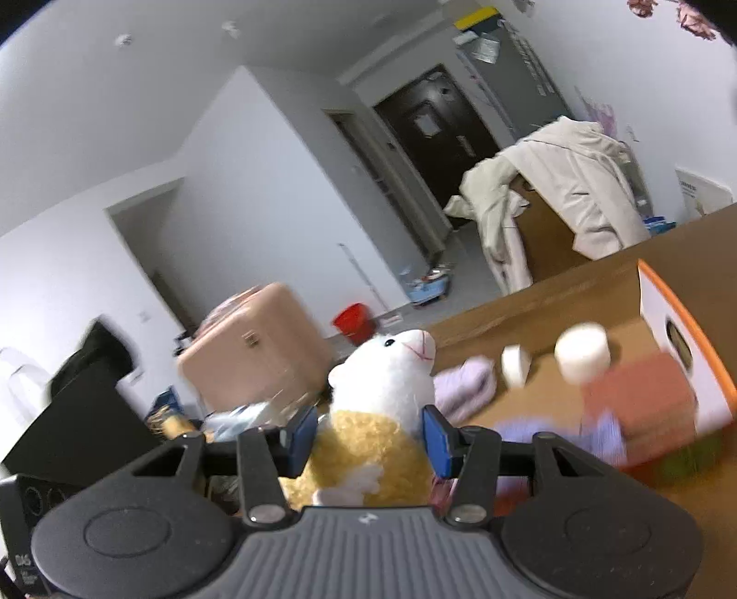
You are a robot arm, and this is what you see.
Operator: I want to know how far pixel (546, 383) is from the camera.
Options: 0.2 ft | 1.1 ft | 0.5 ft | 2.4 ft
Robot: 1.1 ft
Operator: whats closer to the camera pixel (429, 259) or pixel (154, 317)
Options: pixel (429, 259) | pixel (154, 317)
Robot: pixel (154, 317)
Operator: Depth of pixel (420, 55) from the viewer?
Options: 5.1 ft | 10.9 ft
Robot: 10.9 ft
Operator: I want to know how far pixel (429, 259) is from pixel (546, 383).
Options: 7.0 ft | 12.1 ft
Robot: 12.1 ft
Operator: Estimate the camera's range to pixel (269, 179).
Options: 8.9 ft | 18.4 ft
Robot: 8.9 ft
Operator: Quick sanity check: pixel (612, 360) more than 1.7 ft out from the camera?
Options: Yes | No
Robot: No
Operator: How far is pixel (110, 199) from where the picture was taken?
Options: 7.4 ft | 4.1 ft
Robot: 7.4 ft
